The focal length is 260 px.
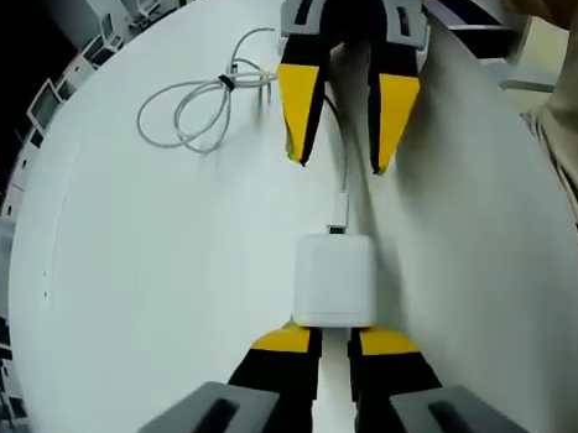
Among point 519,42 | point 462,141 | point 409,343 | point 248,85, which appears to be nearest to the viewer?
point 409,343

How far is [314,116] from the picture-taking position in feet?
0.393

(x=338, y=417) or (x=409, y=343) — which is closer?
(x=409, y=343)

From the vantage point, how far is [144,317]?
0.178 m

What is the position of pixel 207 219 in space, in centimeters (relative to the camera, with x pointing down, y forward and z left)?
(0.3, 18.5, 6.0)

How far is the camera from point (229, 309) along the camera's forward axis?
0.156 metres

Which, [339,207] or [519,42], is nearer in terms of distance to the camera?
[339,207]

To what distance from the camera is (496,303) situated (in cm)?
10.2

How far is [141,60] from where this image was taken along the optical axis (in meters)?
0.405

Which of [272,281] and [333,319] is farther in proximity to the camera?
[272,281]

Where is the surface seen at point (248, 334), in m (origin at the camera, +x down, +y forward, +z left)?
(0.071, 0.146, 0.027)

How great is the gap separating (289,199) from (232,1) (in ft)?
1.520

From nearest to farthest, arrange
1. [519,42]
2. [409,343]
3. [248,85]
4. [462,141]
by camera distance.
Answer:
[409,343], [462,141], [248,85], [519,42]

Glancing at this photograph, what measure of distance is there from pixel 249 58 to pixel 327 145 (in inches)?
6.42

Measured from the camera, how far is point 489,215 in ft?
0.390

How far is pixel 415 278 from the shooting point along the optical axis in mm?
125

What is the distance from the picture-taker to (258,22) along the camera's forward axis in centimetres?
28.6

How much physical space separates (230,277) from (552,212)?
21.4 cm

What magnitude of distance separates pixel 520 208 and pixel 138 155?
13.73 inches

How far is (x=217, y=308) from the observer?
159 millimetres

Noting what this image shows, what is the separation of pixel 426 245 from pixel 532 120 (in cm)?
38.6

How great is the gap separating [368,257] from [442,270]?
55 mm

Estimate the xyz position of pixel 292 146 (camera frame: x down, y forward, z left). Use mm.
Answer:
(-33, 121, -1)
